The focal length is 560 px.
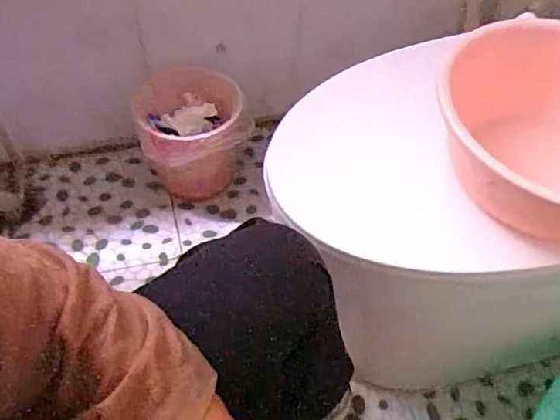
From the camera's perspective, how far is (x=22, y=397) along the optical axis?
0.373 m

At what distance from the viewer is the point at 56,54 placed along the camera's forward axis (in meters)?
1.068

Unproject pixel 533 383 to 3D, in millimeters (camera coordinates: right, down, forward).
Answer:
(415, 284, 902)

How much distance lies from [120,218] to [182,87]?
29.1cm

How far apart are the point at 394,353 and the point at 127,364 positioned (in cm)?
63.1

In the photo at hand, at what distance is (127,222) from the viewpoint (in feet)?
3.676

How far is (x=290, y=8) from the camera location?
1208mm

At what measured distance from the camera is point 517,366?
92.0cm

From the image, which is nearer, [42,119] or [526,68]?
[526,68]

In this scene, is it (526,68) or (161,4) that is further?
(161,4)

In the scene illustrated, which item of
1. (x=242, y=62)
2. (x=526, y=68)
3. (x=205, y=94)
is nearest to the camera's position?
(x=526, y=68)

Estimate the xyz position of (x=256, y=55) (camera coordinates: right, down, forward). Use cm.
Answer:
(-5.6, -36.1, 130.5)

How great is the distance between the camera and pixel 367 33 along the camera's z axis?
127.6cm

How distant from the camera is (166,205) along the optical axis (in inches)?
44.99

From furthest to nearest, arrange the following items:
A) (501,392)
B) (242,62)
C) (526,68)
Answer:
(242,62) > (501,392) > (526,68)

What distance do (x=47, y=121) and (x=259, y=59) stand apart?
493 millimetres

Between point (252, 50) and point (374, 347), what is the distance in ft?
2.425

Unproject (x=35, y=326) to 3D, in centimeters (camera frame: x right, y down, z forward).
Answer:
(-15.9, 7.6, 36.7)

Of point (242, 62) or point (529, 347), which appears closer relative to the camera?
point (529, 347)

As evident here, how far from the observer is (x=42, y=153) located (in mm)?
1201

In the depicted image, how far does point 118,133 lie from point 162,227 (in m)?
0.235

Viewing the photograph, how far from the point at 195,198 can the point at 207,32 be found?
370mm

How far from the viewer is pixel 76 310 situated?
1.268 feet
